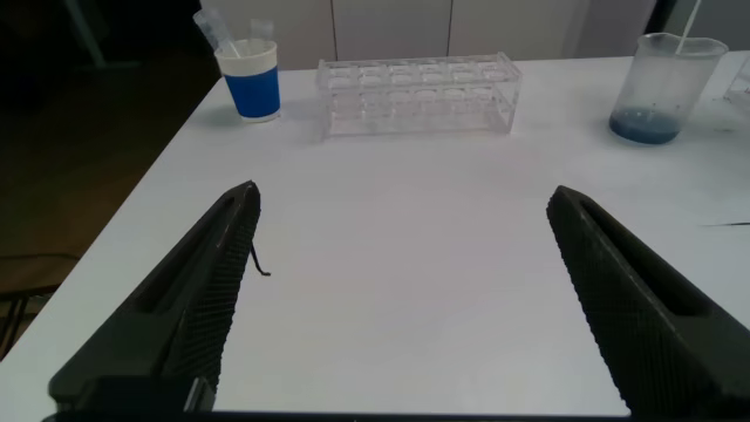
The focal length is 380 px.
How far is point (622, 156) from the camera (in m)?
0.422
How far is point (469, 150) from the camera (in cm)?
44.4
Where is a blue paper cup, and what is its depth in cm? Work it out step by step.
Location: (249, 70)
Endpoints: (244, 40), (250, 120)
Size in the image = √((250 − 244)² + (120 − 40)²) = 80 px
Actual size ≈ 10.5 cm
Distance from the camera = focal length × actual size ÷ size in the image = 380 × 10.5 ÷ 80 = 49.9 cm
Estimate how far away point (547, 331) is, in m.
0.268
